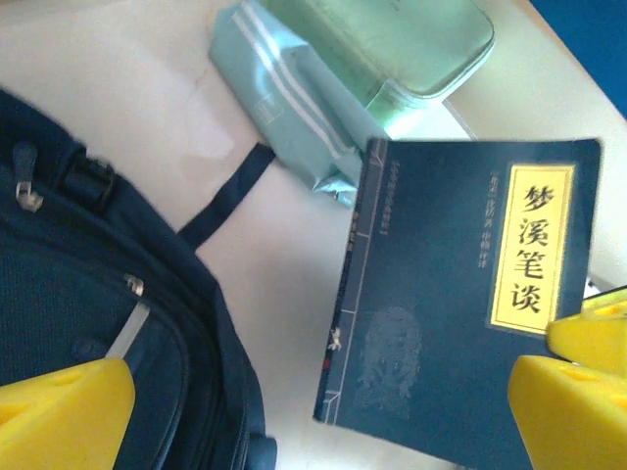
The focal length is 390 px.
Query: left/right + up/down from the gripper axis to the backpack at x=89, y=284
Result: 14.6 cm to the left; 6.5 cm down.
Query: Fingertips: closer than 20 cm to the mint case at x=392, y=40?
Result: No.
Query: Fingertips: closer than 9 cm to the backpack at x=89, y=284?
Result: No.
